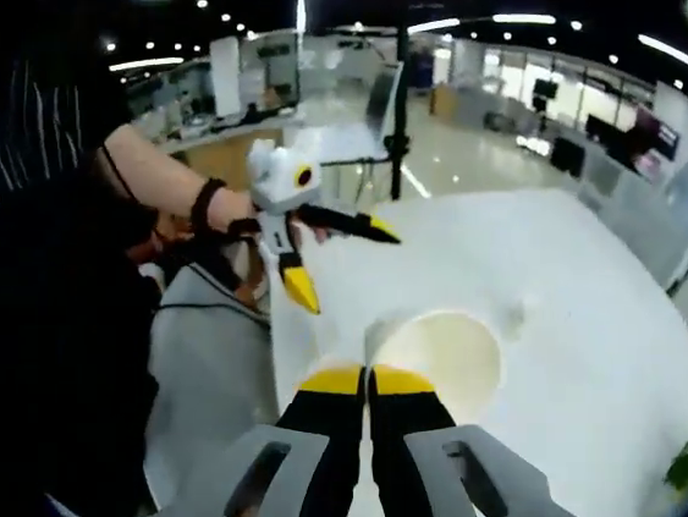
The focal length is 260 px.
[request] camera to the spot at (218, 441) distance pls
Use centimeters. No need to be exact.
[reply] 24 centimeters
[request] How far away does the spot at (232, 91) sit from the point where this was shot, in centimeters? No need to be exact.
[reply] 477 centimeters
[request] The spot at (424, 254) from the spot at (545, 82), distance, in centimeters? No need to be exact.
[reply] 478 centimeters
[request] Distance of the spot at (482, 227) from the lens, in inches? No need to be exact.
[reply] 25 inches
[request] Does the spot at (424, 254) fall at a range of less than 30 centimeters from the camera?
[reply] no
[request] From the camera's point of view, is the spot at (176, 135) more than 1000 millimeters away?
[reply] yes
